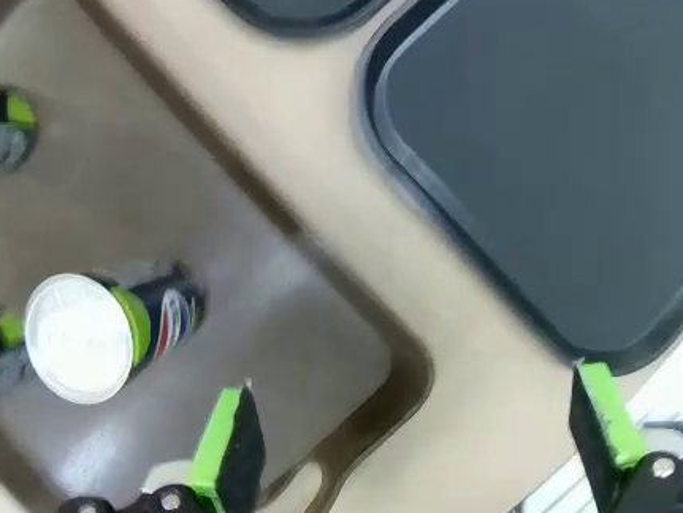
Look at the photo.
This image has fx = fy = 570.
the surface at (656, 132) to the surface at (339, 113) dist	0.201 m
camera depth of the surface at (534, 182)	0.328 m
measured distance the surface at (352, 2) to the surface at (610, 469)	0.298 m
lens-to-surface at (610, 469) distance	0.094 m
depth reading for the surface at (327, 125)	0.329 m
